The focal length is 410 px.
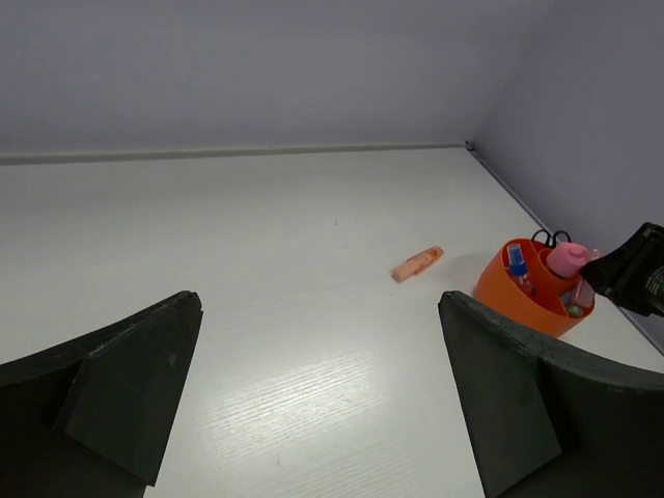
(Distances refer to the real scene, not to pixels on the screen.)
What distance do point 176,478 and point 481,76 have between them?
3.005 ft

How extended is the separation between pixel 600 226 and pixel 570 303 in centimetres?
33.8

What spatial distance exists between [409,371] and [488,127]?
0.73 metres

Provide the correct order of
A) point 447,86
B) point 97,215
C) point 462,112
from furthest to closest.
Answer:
point 462,112 > point 447,86 > point 97,215

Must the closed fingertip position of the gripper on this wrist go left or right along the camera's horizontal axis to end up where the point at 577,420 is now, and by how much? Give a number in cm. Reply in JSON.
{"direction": "right", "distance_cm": 4.7}

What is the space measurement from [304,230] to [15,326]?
37.9 cm

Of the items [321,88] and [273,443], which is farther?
[321,88]

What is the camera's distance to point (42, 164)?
0.58 m

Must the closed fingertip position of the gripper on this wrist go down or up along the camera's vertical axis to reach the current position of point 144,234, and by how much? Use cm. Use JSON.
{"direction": "up", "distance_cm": 4.3}

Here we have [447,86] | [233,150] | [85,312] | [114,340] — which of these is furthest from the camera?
[447,86]

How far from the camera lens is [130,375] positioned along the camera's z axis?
0.10 meters

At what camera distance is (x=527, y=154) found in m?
0.92

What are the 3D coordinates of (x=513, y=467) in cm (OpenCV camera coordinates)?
(4.1, 4.9, 9.3)

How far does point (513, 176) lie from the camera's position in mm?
963

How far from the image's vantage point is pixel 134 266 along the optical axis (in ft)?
1.68

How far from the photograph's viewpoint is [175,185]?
0.63 meters

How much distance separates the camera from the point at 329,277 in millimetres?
592

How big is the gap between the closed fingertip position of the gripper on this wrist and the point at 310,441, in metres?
0.34

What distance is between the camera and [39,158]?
592mm

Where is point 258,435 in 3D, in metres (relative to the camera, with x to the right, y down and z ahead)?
(-0.079, 0.188, 0.421)

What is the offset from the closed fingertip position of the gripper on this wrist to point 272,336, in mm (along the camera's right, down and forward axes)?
(-72, 85, 353)

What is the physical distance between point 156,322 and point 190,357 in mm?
32

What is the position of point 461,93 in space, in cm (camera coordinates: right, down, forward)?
(28.1, -35.8, 89.9)

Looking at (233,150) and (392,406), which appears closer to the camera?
(392,406)

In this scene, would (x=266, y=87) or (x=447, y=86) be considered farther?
(x=447, y=86)

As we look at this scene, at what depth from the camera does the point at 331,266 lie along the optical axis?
1.992 feet

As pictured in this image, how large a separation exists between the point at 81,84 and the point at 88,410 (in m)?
0.63
